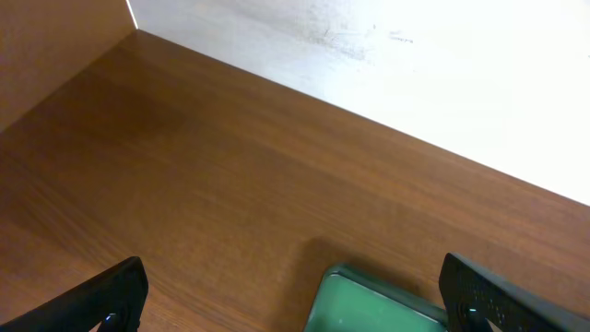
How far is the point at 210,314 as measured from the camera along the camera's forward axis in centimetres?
37.0

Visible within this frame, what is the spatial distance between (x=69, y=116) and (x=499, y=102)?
70.4 centimetres

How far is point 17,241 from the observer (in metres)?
0.392

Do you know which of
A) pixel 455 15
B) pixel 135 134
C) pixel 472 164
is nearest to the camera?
pixel 455 15

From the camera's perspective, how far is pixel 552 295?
0.432 metres

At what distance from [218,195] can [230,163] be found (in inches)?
2.44

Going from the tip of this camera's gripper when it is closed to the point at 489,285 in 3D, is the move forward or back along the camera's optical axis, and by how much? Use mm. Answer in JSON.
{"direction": "back", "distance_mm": 23}

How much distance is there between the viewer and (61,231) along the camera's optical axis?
0.406 m

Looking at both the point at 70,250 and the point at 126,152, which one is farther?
the point at 126,152

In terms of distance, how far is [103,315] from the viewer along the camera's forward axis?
0.246 feet

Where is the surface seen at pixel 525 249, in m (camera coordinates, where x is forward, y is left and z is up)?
(0.468, -0.363, -0.130)

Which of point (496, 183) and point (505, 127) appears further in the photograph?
point (496, 183)

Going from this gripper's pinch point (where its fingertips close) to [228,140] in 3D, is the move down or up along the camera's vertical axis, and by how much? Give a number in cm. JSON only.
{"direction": "up", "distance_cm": 7.9}

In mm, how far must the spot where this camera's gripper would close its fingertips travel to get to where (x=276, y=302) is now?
325

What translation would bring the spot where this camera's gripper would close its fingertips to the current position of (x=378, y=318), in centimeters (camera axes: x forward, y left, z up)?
(28.8, -10.7, -16.2)

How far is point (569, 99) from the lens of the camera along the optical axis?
0.404m

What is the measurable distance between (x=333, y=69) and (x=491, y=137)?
0.966 feet

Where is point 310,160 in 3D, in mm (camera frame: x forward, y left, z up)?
(515, -24, 10)

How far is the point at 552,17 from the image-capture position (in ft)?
1.137

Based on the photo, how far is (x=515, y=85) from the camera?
421 millimetres

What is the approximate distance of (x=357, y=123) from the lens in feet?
1.891

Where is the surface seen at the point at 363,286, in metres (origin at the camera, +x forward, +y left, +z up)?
(0.400, -0.090, -0.160)

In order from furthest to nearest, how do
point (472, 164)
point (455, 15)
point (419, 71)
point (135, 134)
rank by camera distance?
point (472, 164) > point (135, 134) > point (419, 71) > point (455, 15)

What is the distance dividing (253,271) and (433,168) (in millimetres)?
361

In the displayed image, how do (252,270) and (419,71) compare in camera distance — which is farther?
(419,71)

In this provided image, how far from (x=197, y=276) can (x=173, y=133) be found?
250mm

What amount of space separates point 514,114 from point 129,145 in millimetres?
615
